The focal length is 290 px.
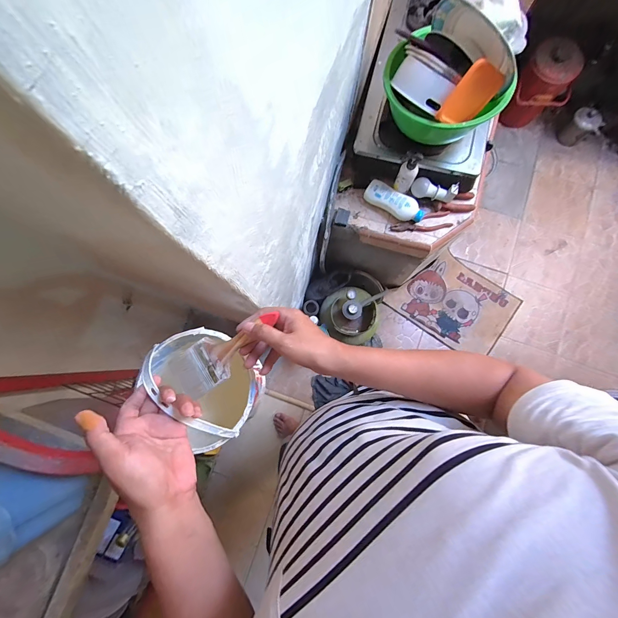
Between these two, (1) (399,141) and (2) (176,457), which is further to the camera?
(1) (399,141)

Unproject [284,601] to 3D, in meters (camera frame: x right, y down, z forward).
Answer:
(-0.018, 0.222, 0.224)

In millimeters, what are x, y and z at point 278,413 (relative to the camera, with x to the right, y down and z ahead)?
(-137, 477, 1345)

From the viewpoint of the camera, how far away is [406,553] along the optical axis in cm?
19.9

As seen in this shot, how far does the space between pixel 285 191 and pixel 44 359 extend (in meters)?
0.828

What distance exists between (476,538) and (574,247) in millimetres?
1857

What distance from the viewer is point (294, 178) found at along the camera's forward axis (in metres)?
0.507

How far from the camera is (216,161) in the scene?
0.256 metres

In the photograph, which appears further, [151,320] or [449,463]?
[151,320]

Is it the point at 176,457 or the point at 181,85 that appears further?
the point at 176,457

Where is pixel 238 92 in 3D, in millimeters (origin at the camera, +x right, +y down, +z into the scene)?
(-60, -185, 251)

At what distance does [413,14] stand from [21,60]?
139.5 centimetres

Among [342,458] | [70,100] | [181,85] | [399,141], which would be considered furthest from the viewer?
[399,141]

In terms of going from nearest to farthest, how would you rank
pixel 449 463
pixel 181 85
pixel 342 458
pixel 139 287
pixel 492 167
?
pixel 181 85 → pixel 449 463 → pixel 342 458 → pixel 139 287 → pixel 492 167

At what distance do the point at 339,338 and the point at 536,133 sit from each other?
69.14 inches

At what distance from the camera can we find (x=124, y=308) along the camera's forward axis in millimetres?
948

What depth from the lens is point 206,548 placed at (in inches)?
12.11

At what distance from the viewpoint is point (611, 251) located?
4.809ft

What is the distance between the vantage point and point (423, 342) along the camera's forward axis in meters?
1.405

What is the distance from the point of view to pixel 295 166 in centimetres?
48.3

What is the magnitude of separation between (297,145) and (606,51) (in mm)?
2436

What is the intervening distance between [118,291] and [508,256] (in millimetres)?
1703

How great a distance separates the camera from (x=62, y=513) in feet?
1.501
